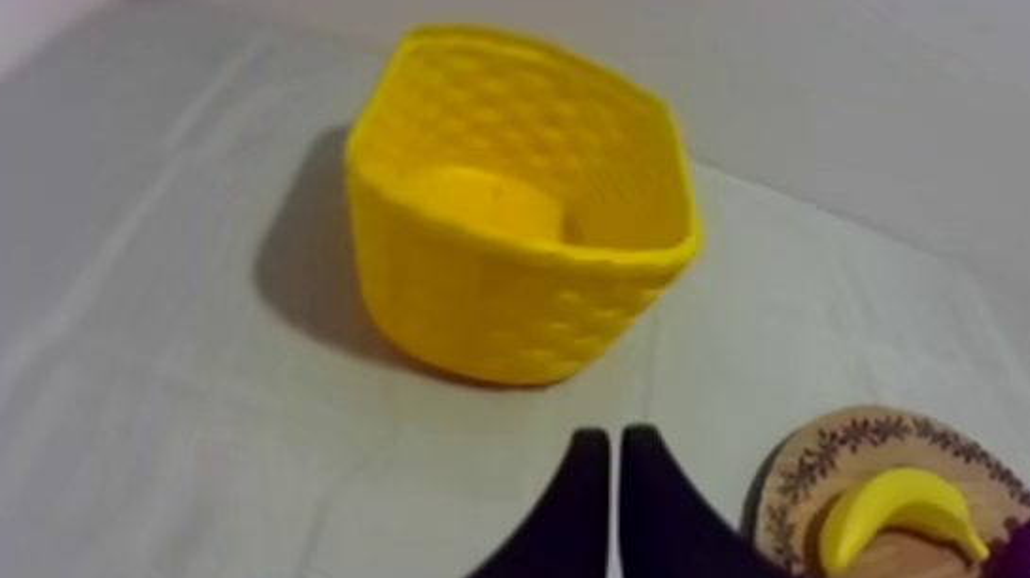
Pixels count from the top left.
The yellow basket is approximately 7.1 inches in width.
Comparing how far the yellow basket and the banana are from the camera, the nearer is the banana.
